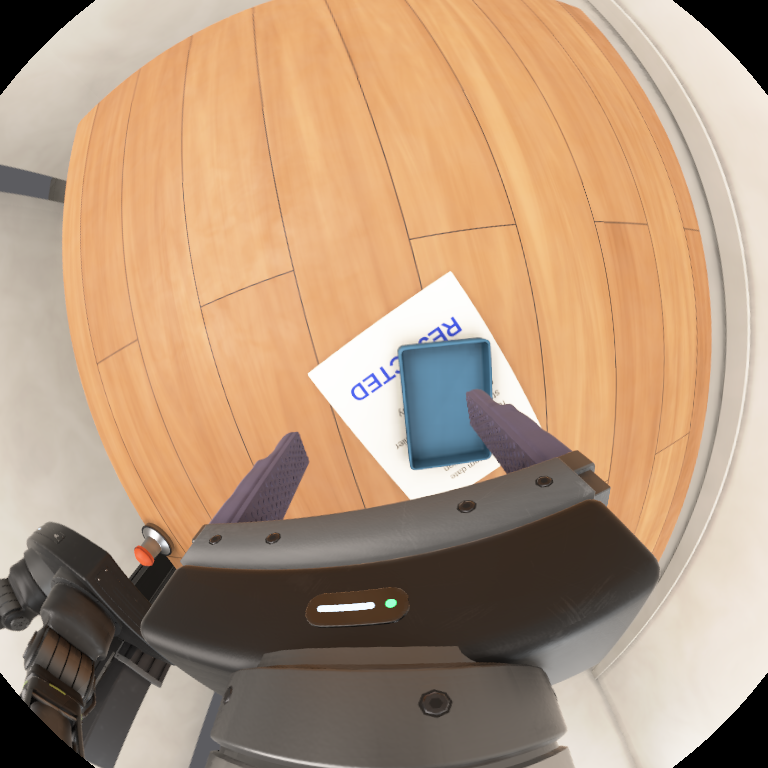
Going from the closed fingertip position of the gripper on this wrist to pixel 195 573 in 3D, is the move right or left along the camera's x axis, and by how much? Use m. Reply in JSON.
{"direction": "left", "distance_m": 0.048}

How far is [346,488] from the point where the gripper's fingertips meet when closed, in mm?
179

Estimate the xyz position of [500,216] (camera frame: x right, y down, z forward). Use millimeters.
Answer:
(123, -177, 254)

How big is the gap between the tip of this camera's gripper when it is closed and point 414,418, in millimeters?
122

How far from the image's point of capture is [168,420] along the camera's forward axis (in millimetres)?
308

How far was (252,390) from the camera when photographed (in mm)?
298

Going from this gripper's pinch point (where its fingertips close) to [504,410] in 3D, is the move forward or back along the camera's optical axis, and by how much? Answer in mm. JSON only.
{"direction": "back", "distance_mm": 50}

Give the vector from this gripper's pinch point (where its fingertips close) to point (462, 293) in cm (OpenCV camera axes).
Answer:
(7.8, -12.0, 8.9)

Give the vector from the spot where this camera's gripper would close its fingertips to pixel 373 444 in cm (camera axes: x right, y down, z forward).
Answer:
(-1.2, 3.7, 12.7)

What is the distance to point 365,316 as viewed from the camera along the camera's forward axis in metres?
0.281

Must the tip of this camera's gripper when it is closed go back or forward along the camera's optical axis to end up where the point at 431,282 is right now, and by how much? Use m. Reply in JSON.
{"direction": "forward", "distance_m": 0.089}

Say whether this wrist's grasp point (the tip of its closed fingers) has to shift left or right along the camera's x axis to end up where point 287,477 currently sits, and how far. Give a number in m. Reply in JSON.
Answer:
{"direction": "left", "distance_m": 0.054}

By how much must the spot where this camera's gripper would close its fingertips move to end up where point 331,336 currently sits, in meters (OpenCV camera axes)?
(-0.053, -0.077, 0.102)

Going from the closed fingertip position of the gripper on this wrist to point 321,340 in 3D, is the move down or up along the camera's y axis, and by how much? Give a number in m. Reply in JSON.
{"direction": "up", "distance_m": 0.073}

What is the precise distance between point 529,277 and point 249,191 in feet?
1.049

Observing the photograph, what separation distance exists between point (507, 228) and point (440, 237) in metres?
0.077

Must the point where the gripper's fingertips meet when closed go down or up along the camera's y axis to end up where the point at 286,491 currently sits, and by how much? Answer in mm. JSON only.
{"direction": "down", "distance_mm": 28}

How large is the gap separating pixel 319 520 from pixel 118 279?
435 millimetres

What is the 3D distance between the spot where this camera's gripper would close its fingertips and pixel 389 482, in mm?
167

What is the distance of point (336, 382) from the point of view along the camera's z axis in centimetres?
29.4
